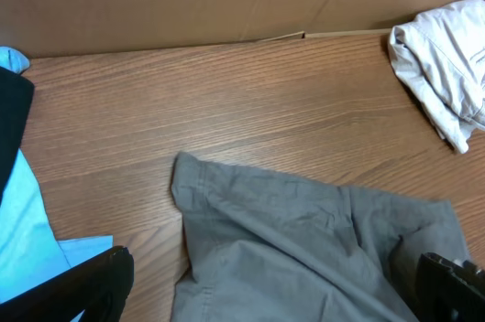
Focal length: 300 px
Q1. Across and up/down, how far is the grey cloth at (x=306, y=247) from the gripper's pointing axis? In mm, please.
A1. 45 millimetres right, 240 millimetres down

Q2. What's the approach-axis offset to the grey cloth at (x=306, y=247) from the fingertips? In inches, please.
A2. ~10.5 inches

